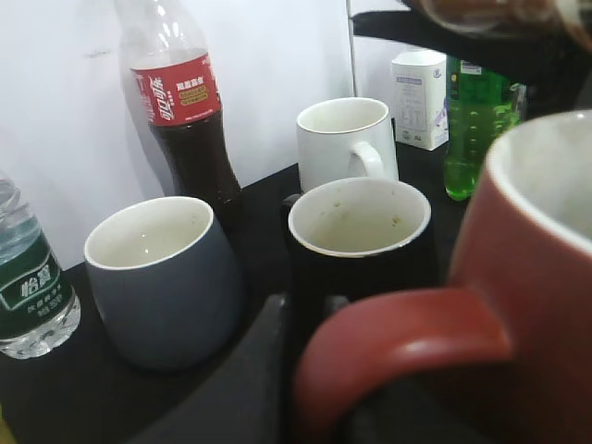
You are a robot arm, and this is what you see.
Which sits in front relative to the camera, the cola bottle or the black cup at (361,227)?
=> the black cup
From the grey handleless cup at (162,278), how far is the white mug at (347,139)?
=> 18 cm
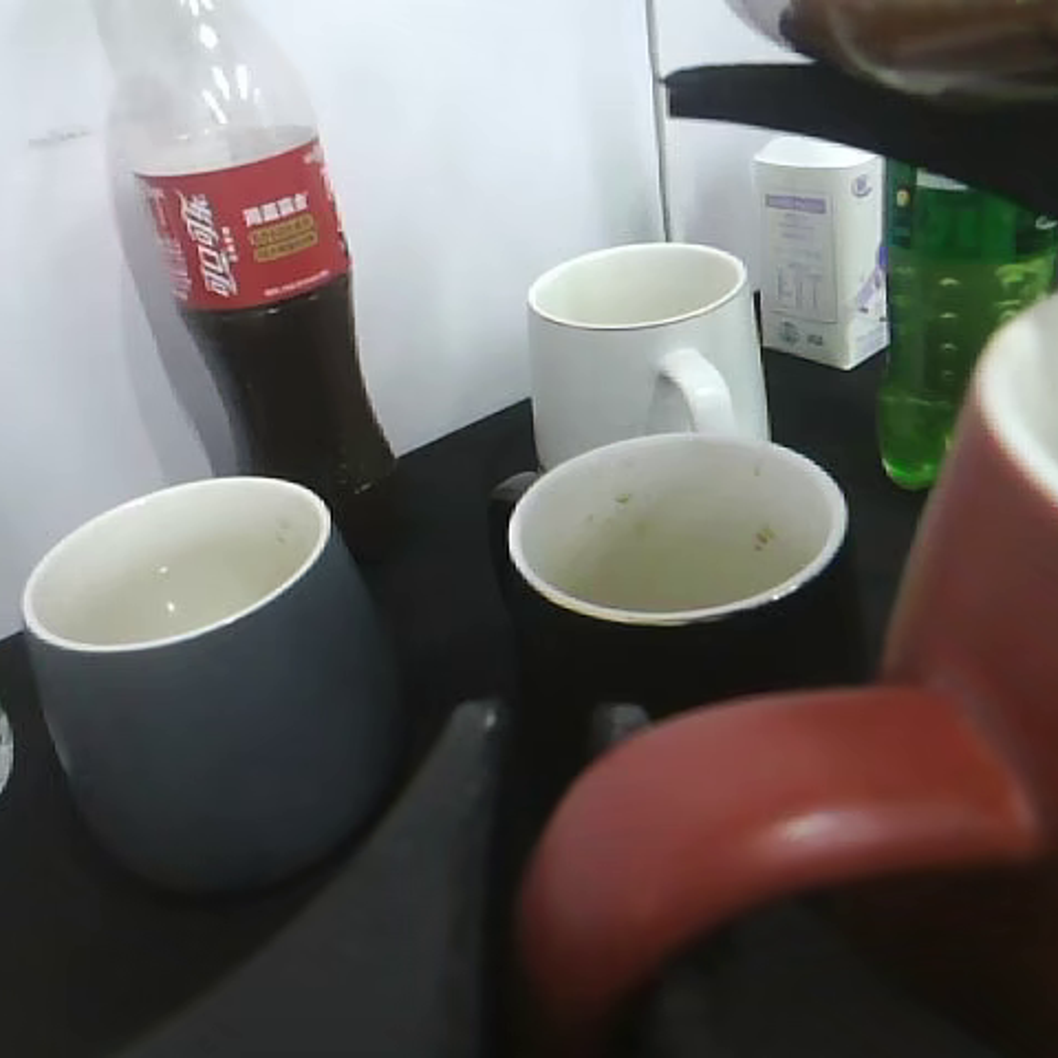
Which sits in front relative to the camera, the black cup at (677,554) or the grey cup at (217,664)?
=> the grey cup
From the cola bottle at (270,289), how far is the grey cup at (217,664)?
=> 14 cm
